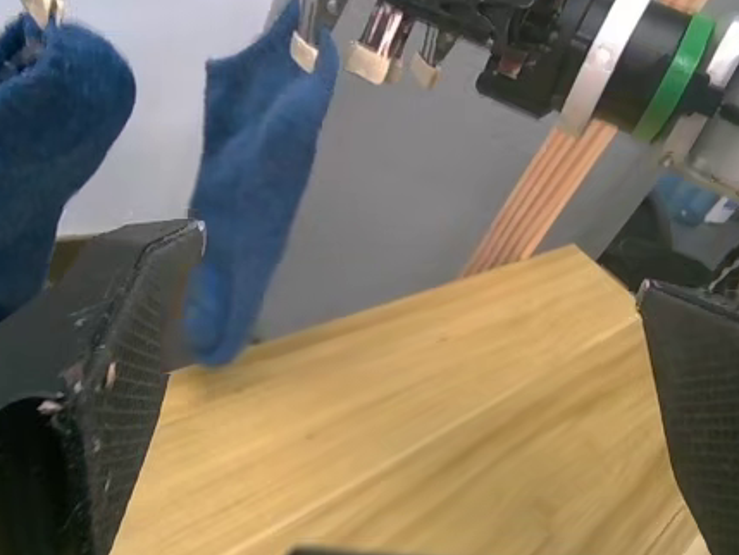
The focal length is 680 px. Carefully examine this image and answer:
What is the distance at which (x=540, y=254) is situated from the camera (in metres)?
0.675

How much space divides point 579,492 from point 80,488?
0.415 m

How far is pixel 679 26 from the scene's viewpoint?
8.98 inches

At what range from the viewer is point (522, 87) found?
248 mm

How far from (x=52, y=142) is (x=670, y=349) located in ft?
0.636

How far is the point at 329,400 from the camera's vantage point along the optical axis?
440 mm

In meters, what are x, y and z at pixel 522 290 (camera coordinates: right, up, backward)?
(0.130, -0.012, -0.592)

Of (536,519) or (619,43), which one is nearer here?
(619,43)

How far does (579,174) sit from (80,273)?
59.8 centimetres

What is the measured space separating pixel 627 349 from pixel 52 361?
1.836 feet

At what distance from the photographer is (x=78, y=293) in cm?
7.4

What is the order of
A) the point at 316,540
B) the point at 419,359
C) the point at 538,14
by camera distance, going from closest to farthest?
the point at 538,14 → the point at 316,540 → the point at 419,359

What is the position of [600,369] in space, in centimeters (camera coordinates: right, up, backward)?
(17.6, -7.1, -53.2)

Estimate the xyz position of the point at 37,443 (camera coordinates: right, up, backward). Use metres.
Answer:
(-0.030, -0.015, -0.063)

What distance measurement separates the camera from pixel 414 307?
545 millimetres

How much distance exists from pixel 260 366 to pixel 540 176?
13.37 inches

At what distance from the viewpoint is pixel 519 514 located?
40.8cm

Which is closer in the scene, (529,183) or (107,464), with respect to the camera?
(107,464)

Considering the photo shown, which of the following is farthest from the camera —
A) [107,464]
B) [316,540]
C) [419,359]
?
[419,359]

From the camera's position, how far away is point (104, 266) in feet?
0.259

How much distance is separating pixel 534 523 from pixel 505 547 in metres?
0.028

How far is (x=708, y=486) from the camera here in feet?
0.284

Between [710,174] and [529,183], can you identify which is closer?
[710,174]
